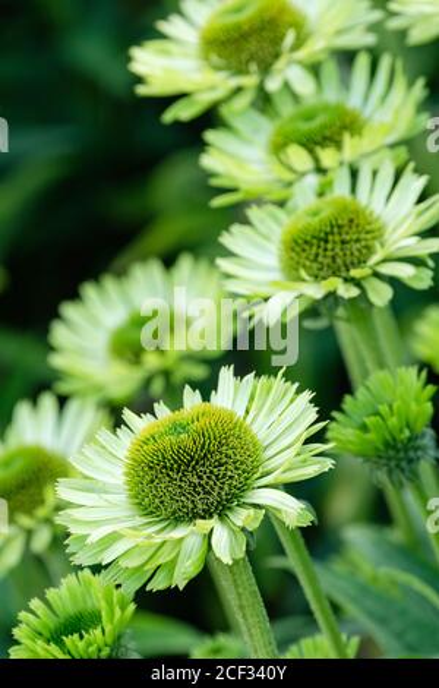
Q1. Does a 7.7 cm opening suffice to grasp the green central cone seen at (192, 463) across its width?
A1. Yes

Q2. Find the real distance, not the image one, between the flower stalk seen at (310, 586) and the green central cone seen at (192, 463).
A2. Close to 4.5 cm.

